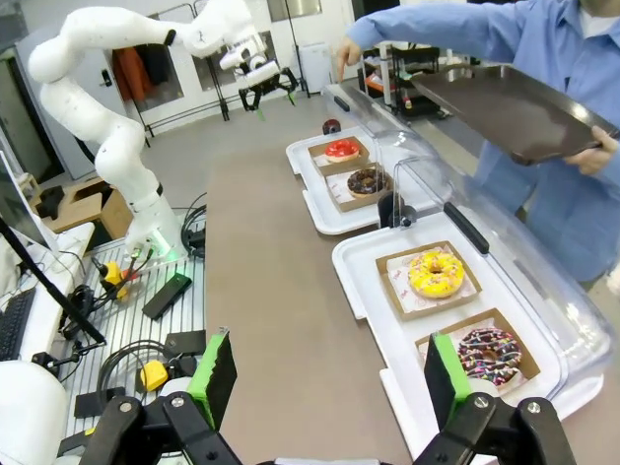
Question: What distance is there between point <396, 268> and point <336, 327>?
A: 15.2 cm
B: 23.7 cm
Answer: A: 15.2 cm

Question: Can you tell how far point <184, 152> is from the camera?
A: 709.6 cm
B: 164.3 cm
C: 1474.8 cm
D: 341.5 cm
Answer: D: 341.5 cm

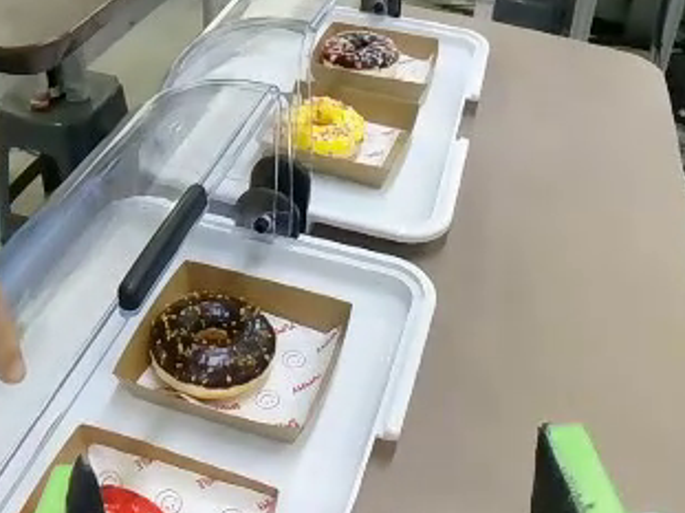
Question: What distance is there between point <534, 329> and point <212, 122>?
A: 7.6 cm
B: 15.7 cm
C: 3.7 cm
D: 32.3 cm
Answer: D: 32.3 cm

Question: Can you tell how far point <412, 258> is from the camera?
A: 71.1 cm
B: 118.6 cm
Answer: A: 71.1 cm

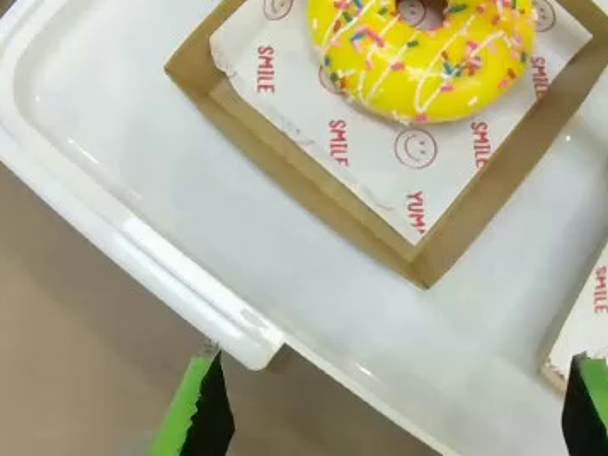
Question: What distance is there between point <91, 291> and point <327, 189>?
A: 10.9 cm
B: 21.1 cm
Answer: A: 10.9 cm

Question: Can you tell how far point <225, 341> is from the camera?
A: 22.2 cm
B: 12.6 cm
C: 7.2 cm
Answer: A: 22.2 cm

